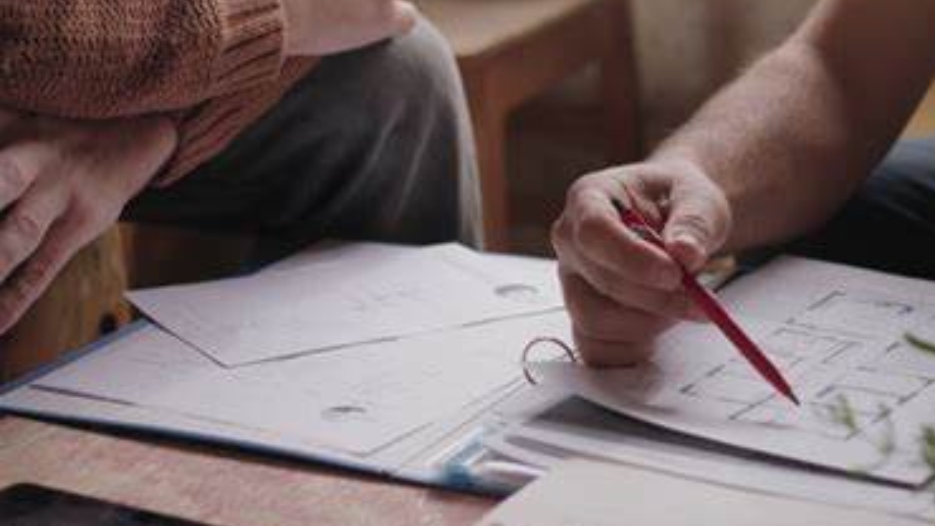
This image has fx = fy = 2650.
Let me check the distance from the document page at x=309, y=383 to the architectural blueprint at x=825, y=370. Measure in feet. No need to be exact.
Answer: Somewhere around 1 ft.
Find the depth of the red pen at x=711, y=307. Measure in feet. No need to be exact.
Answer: 4 ft.
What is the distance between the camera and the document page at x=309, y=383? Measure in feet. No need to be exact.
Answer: Around 5 ft.
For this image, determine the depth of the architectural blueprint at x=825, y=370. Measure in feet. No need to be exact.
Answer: Approximately 4 ft.
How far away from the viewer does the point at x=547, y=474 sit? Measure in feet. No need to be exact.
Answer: About 4 ft.
